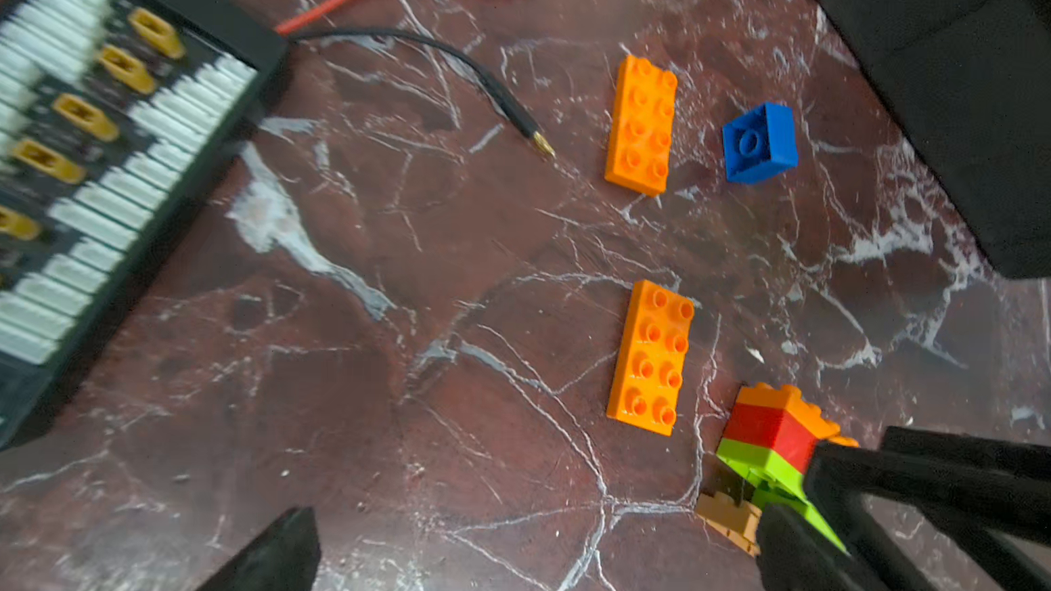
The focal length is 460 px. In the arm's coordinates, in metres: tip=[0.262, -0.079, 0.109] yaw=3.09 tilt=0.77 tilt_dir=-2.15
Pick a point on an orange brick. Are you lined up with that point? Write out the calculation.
Orange brick: pixel (647, 86)
Spot straight below the gripper: (428, 442)
Gap right in the image ~ 0.105 m
Gap up in the image ~ 0.163 m
Image right, in the arm's axes = (cos(yaw), sin(yaw)) = (cos(3.09), sin(3.09)) = (-0.999, 0.052)
Image up, in the arm's axes = (-sin(yaw), cos(yaw)) = (-0.052, -0.999)
Move = gap right * image right + gap up * image up = 0.105 * (-0.999, 0.052) + 0.163 * (-0.052, -0.999) = (-0.113, -0.157) m
Goal = tip + move = (0.262, -0.079) + (-0.113, -0.157) = (0.149, -0.236) m
Distance to move = sqrt((-0.113)**2 + (-0.157)**2) = 0.193 m
Lined up (within 0.02 m)? 0.193 >= 0.02, so no
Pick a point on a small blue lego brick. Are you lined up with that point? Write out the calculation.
Small blue lego brick: pixel (761, 148)
Spot straight below the gripper: (428, 442)
Gap right in the image ~ 0.170 m
Gap up in the image ~ 0.137 m
Image right, in the arm's axes = (cos(yaw), sin(yaw)) = (cos(3.09), sin(3.09)) = (-0.999, 0.052)
Image up, in the arm's axes = (-sin(yaw), cos(yaw)) = (-0.052, -0.999)
Move = gap right * image right + gap up * image up = 0.170 * (-0.999, 0.052) + 0.137 * (-0.052, -0.999) = (-0.177, -0.128) m
Goal = tip + move = (0.262, -0.079) + (-0.177, -0.128) = (0.085, -0.207) m
Distance to move = sqrt((-0.177)**2 + (-0.128)**2) = 0.218 m
Lined up (within 0.02 m)? 0.218 >= 0.02, so no
